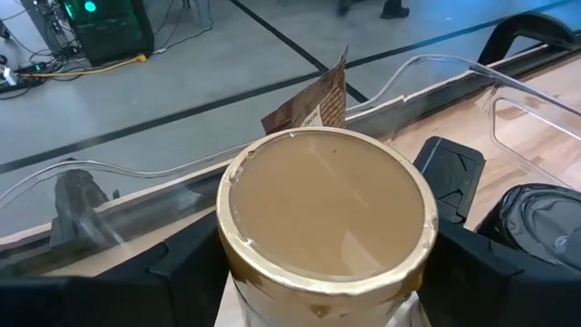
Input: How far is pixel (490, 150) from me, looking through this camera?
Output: 0.28 m
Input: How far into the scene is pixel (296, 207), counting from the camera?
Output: 0.09 m
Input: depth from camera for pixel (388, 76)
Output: 2.11 m
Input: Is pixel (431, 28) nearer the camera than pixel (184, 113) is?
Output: nope
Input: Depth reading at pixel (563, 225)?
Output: 0.09 m
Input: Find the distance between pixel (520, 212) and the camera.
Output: 0.10 m
